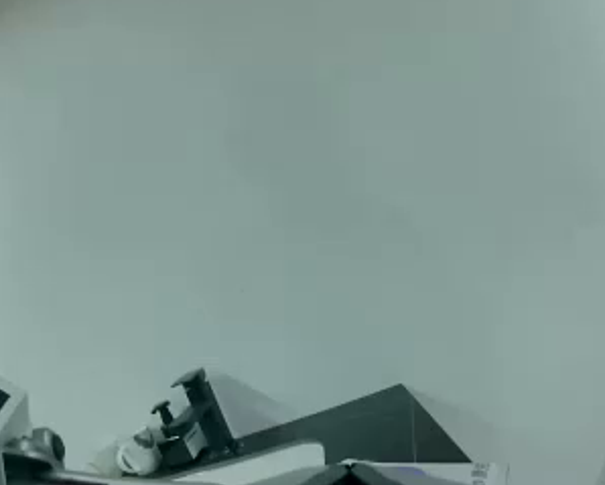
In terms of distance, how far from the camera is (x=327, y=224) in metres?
0.64

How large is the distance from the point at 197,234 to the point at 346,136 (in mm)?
373

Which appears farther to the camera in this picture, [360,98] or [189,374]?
[360,98]

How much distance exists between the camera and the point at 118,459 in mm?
486

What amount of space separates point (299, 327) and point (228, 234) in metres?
0.24

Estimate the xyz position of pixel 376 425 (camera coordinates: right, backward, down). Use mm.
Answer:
(119, -436, 300)

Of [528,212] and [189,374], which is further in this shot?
[528,212]

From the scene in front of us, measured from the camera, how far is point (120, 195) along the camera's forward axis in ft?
2.20

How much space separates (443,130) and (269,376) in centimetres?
66.8

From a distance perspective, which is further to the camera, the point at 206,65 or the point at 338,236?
the point at 206,65

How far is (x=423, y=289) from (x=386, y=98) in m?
0.44

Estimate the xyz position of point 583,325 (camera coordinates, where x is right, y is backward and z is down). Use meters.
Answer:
(0.714, -0.570, 0.174)

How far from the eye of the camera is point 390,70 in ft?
2.29

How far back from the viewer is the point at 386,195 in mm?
645

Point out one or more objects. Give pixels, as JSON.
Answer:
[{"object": "pack", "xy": [449, 469]}]

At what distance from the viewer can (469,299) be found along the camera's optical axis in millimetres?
600

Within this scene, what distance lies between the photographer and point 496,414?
1.796 ft

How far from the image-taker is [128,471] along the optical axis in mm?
490
